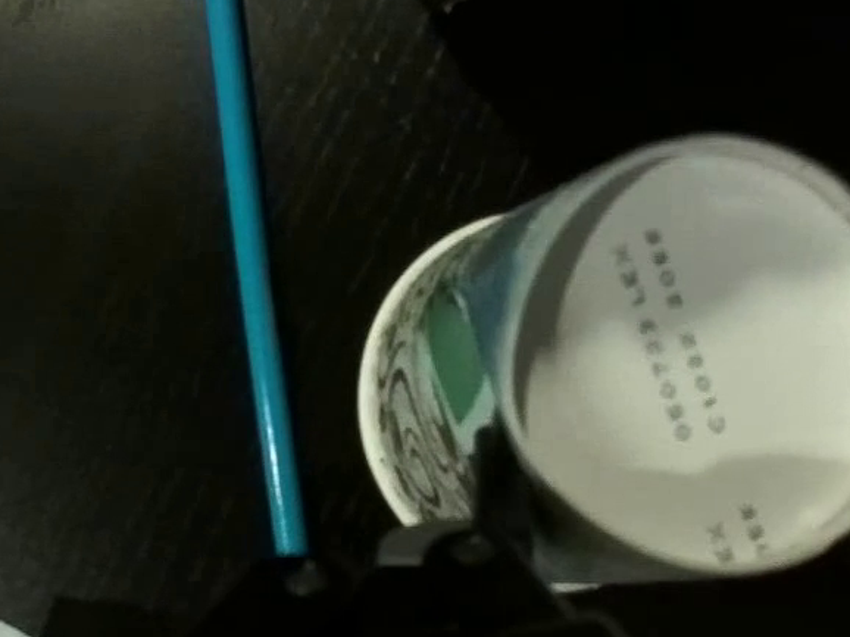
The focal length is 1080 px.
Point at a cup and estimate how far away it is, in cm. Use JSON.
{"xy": [668, 319], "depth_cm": 15.5}
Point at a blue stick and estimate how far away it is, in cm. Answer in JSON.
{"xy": [263, 356], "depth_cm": 24.7}
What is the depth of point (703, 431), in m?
0.156
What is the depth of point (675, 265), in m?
0.154
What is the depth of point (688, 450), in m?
0.155
